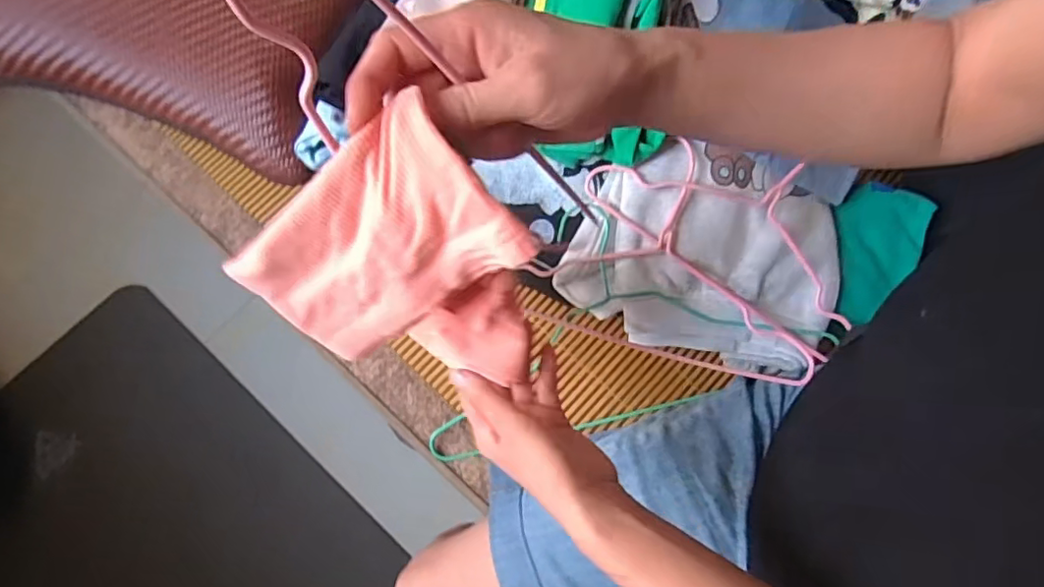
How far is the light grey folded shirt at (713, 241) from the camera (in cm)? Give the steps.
Edge pixels: (576, 231), (840, 292)
Physical size ≈ 24.3 cm
Size in the image = √((840 - 576)² + (292 - 231)²) = 271 px
Focal length ≈ 590 px
Depth = focal length · physical size / size in the image = 590 · 24.3 / 271 = 52.9 cm
